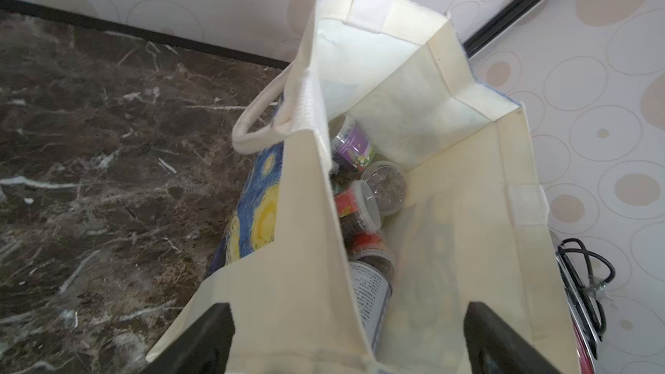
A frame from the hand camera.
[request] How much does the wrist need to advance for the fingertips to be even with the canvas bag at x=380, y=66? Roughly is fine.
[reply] 9in
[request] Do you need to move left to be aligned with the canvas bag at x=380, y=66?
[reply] no
